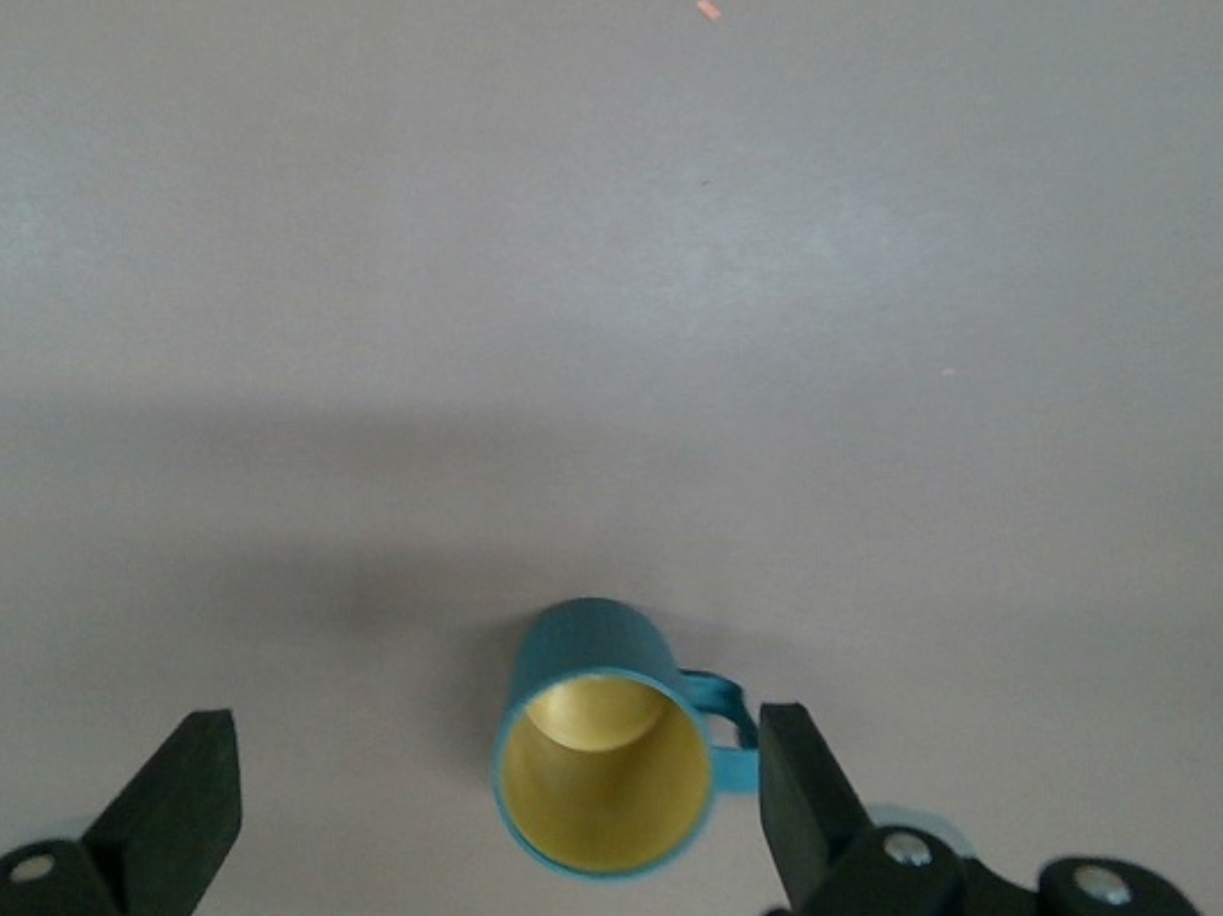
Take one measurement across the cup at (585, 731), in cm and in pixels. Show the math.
Physical size ≈ 8.9 cm
Edges: (511, 676), (705, 822)
Size in pixels = √((705 − 511)² + (822 − 676)²) = 243 px
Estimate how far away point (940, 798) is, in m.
0.41
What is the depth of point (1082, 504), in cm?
40.2
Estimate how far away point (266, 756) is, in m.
0.42
